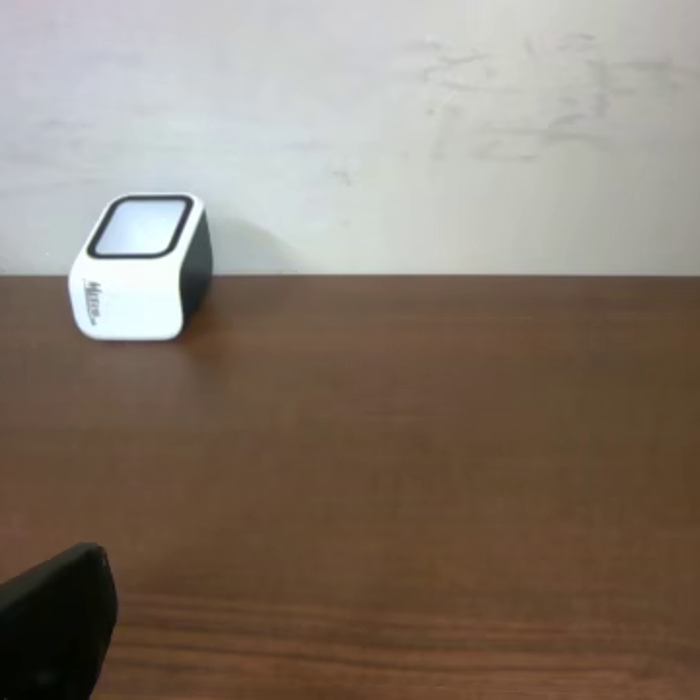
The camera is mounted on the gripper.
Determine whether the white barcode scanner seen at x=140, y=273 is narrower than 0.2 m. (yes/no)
Yes.
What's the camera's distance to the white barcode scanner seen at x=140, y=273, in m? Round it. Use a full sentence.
The range from the camera to the white barcode scanner seen at x=140, y=273 is 0.49 m.
